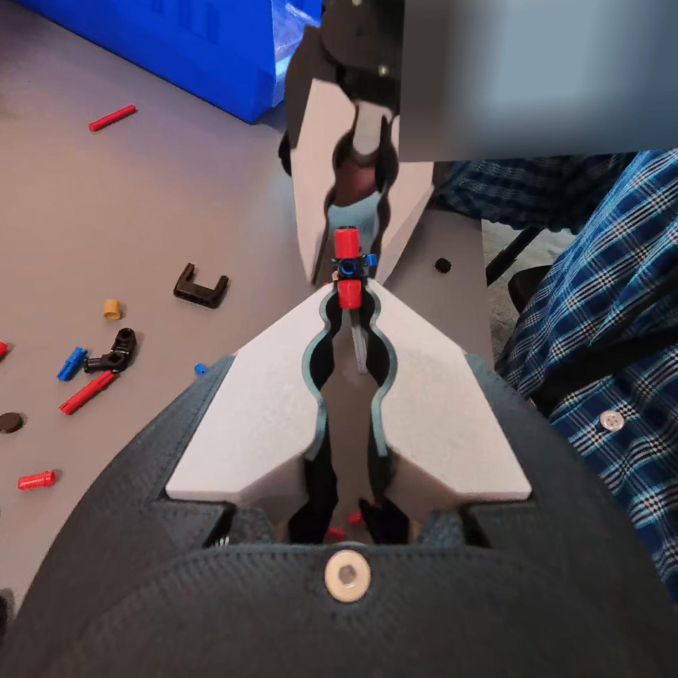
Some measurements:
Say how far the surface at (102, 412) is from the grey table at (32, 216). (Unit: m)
Approx. 0.128 metres
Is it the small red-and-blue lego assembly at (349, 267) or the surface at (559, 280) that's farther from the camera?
The surface at (559, 280)
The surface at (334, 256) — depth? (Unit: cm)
Approx. 27.3 centimetres
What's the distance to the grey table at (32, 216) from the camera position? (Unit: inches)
Approx. 8.2 inches
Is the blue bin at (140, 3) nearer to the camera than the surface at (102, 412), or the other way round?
The surface at (102, 412)
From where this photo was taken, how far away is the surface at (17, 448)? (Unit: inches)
Approx. 5.9 inches
